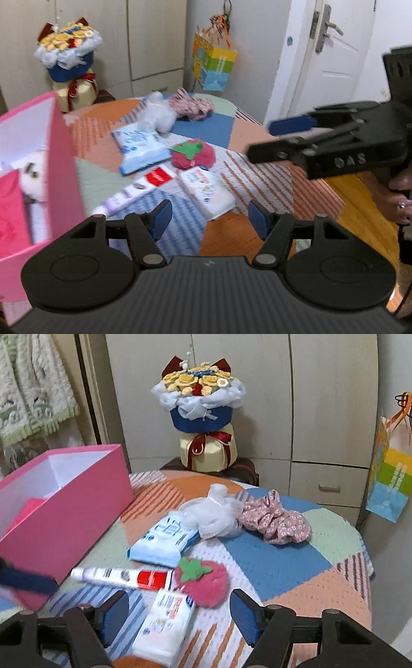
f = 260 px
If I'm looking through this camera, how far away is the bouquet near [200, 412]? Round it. roughly 0.73 meters
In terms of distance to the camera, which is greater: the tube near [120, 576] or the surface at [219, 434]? the surface at [219, 434]
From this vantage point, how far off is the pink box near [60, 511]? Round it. roughly 0.30 meters
